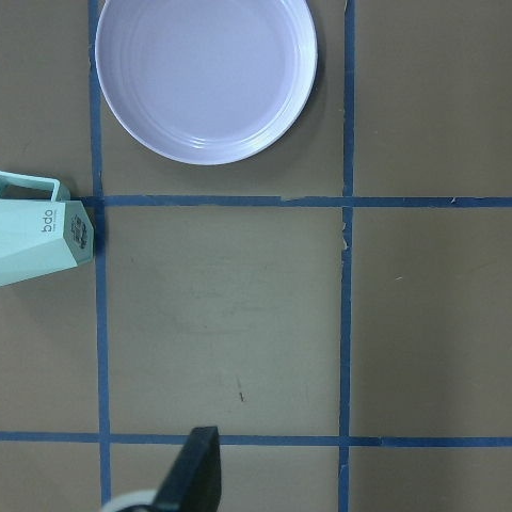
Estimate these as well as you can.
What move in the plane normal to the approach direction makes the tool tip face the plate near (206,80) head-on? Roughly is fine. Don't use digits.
Left thirteen centimetres, up nineteen centimetres.
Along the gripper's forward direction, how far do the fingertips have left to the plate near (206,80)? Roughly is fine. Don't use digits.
Thirty-three centimetres.
